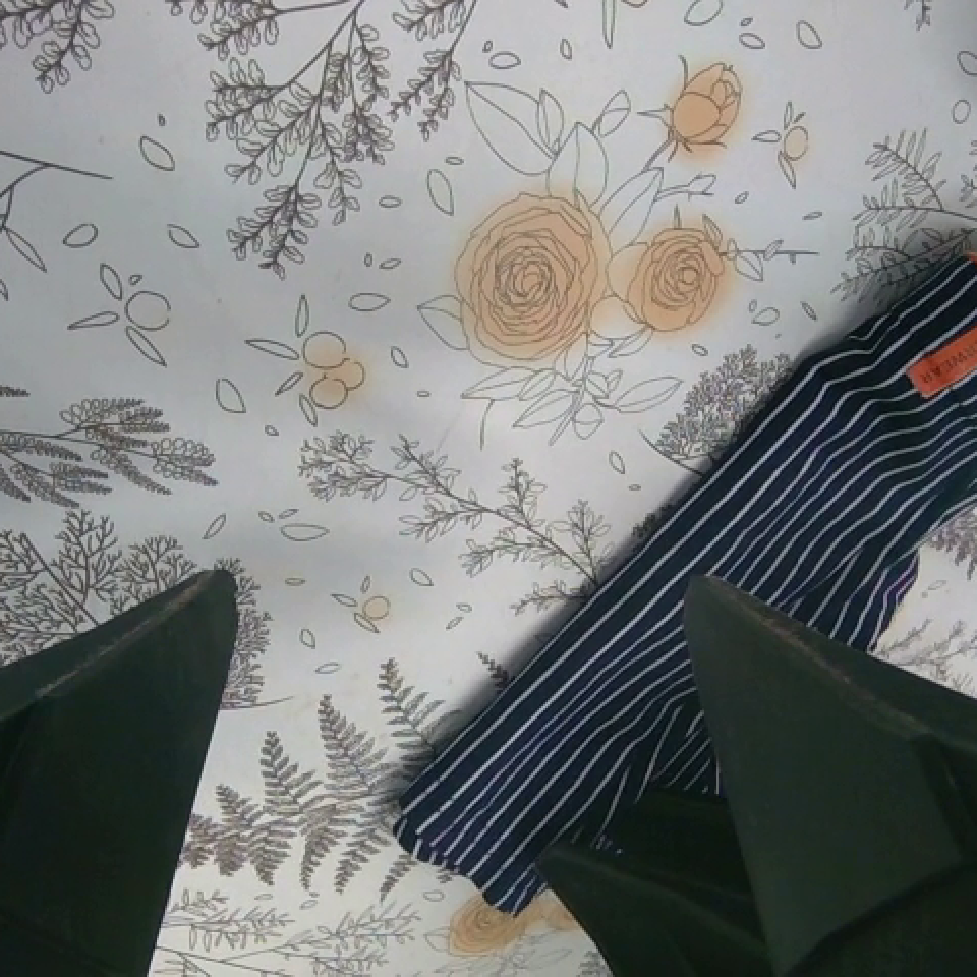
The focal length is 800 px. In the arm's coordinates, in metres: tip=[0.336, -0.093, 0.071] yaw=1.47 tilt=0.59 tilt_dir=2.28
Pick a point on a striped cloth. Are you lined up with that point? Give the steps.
Striped cloth: pixel (815, 513)
Going straight down, the gripper lands at: (369, 478)
Error right in the image ~ 0.134 m
Error up in the image ~ -0.032 m
Image right, in the arm's axes = (cos(yaw), sin(yaw)) = (cos(1.47), sin(1.47)) = (0.101, 0.995)
Image up, in the arm's axes = (-sin(yaw), cos(yaw)) = (-0.995, 0.101)
Move = error right * image right + error up * image up = 0.134 * (0.101, 0.995) + (-0.032) * (-0.995, 0.101) = (0.045, 0.130) m
New position = tip + move = (0.336, -0.093) + (0.045, 0.130) = (0.381, 0.037) m
Length of the move = sqrt(0.045**2 + 0.130**2) = 0.138 m
Lined up (within 0.02 m)? 0.138 >= 0.02, so no
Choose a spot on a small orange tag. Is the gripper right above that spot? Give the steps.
Small orange tag: pixel (955, 361)
Going straight down, the gripper lands at: (369, 478)
Error right in the image ~ 0.152 m
Error up in the image ~ 0.019 m
Image right, in the arm's axes = (cos(yaw), sin(yaw)) = (cos(1.47), sin(1.47)) = (0.101, 0.995)
Image up, in the arm's axes = (-sin(yaw), cos(yaw)) = (-0.995, 0.101)
Move = error right * image right + error up * image up = 0.152 * (0.101, 0.995) + 0.019 * (-0.995, 0.101) = (-0.004, 0.153) m
New position = tip + move = (0.336, -0.093) + (-0.004, 0.153) = (0.332, 0.060) m
Length of the move = sqrt((-0.004)**2 + 0.153**2) = 0.153 m
Lined up (within 0.02 m)? 0.153 >= 0.02, so no
